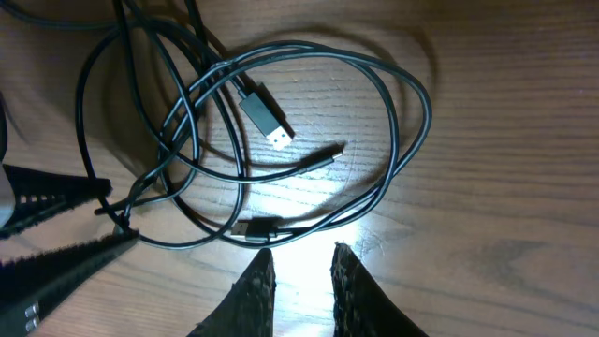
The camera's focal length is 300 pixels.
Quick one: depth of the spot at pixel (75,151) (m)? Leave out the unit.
0.239
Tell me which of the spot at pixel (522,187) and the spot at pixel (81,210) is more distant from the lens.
spot at pixel (81,210)
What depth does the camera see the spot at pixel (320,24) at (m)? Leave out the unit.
0.171
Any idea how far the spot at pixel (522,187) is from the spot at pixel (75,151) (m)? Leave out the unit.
0.317
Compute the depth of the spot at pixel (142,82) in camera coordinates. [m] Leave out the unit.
0.205
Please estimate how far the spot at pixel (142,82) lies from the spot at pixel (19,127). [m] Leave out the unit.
0.126
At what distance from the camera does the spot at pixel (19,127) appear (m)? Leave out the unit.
0.242
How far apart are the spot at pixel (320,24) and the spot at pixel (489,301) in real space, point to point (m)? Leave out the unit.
0.218
